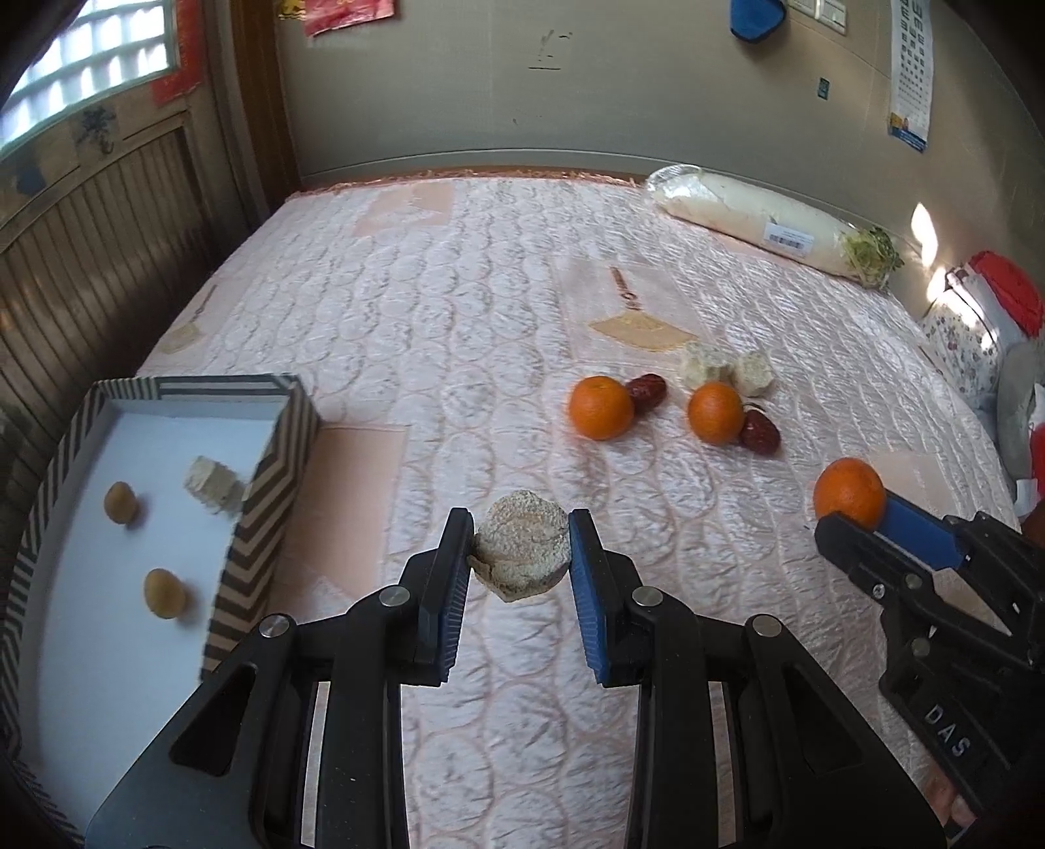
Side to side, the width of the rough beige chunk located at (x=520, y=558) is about 2.8cm.
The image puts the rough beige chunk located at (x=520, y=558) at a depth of 10.6cm.
